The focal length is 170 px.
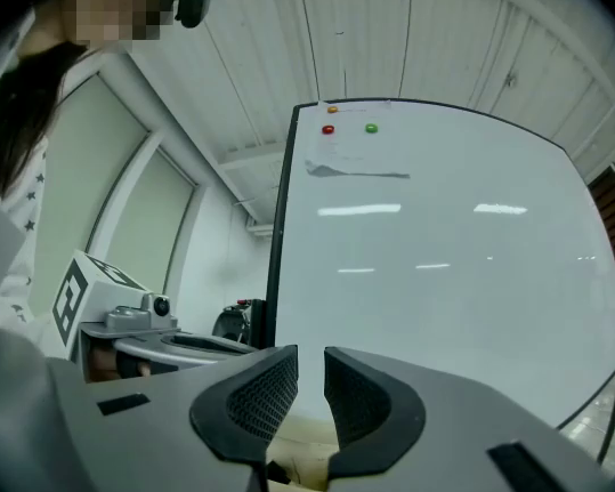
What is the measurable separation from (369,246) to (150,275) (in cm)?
193.2

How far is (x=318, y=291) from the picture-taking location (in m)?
0.242

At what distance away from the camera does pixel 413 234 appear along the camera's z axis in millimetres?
242

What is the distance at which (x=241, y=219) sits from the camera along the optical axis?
7.860 feet

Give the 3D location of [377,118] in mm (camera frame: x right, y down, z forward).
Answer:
(172, -324, 365)

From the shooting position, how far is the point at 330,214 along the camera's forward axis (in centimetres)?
28.4

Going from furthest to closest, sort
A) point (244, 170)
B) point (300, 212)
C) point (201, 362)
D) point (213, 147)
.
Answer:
1. point (244, 170)
2. point (213, 147)
3. point (300, 212)
4. point (201, 362)

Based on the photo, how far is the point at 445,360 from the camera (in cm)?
16.7

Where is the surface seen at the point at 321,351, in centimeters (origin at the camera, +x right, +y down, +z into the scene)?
(1.8, 14.3, 21.1)

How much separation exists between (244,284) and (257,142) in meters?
1.893

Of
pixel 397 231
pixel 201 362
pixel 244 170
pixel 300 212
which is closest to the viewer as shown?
pixel 201 362

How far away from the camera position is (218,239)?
1961mm

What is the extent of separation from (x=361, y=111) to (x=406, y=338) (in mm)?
519

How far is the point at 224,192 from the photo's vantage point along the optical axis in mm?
2021

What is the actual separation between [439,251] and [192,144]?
213.7 centimetres

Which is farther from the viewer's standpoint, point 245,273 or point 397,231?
point 245,273

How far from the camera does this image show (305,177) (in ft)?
1.061

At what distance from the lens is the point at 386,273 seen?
0.231 metres

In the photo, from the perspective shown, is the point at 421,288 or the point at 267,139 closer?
the point at 421,288

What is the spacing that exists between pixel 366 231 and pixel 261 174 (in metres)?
1.923

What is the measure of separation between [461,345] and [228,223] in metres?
2.367

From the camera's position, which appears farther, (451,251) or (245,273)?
(245,273)

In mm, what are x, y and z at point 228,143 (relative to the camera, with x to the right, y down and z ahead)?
(-813, -1074, 1578)
